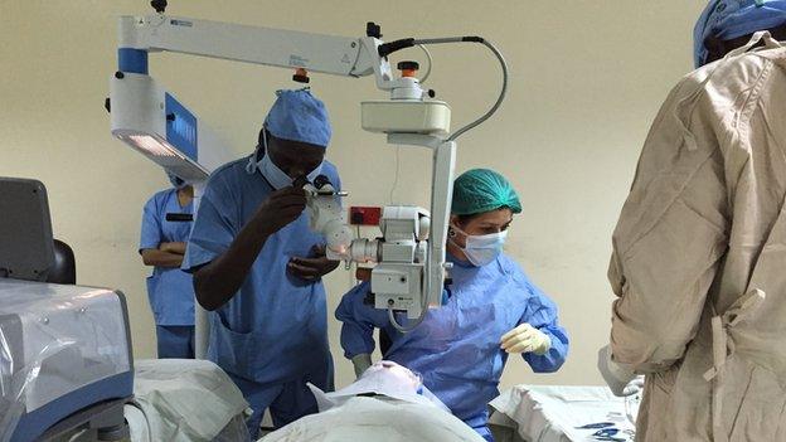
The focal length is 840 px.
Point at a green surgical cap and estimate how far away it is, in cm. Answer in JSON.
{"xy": [483, 193], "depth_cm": 266.8}
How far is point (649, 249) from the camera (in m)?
1.677
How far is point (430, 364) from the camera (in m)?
2.587
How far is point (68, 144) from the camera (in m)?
4.235
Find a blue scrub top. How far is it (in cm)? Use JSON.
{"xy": [462, 333], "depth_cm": 261.9}
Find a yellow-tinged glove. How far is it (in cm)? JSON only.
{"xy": [525, 340], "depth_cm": 256.6}
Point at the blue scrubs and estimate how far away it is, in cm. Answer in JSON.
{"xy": [169, 280], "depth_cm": 373.2}
